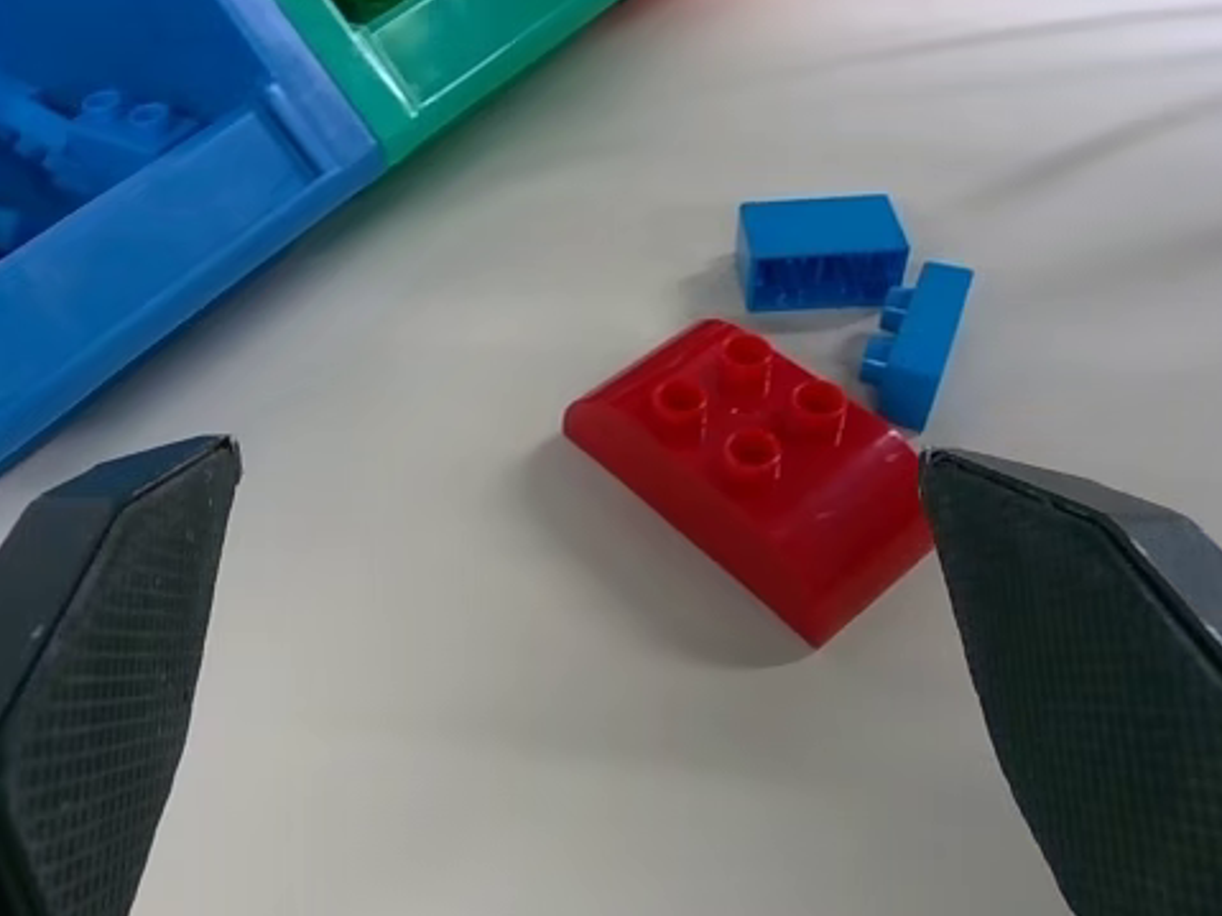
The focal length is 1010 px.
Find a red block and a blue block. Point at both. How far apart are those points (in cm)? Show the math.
Red block: at (751, 450), depth ≈ 16.4 cm
Blue block: at (807, 251), depth ≈ 20.5 cm
Gap across the image ≈ 4.5 cm
Depth gap = 20.5 - 16.4 = 4.1 cm
Distance = √(gap across the image² + depth gap²) = √(4.5² + 4.1²) = 6.1 cm
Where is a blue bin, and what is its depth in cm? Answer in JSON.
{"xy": [8, 110], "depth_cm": 25.5}
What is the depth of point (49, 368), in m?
0.179
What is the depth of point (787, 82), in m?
0.268
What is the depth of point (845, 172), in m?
0.237
